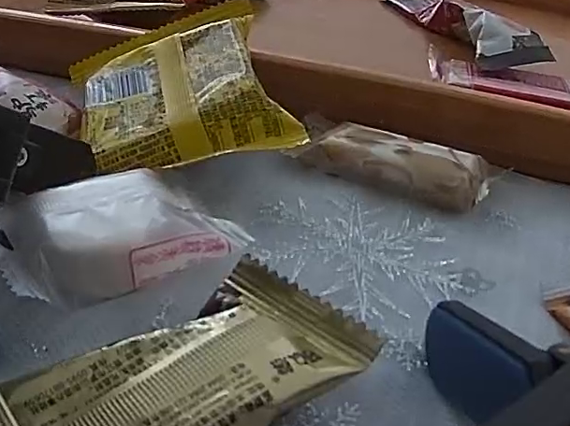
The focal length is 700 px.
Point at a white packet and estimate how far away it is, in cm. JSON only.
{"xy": [118, 238], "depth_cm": 16.1}
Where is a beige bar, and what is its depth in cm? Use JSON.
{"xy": [394, 163], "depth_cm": 21.7}
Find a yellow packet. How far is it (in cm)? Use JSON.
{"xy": [183, 93], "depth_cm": 22.2}
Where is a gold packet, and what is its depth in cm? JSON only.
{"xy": [165, 397], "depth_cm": 12.2}
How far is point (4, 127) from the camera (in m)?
0.135
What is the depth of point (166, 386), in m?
0.124
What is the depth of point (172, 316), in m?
0.158
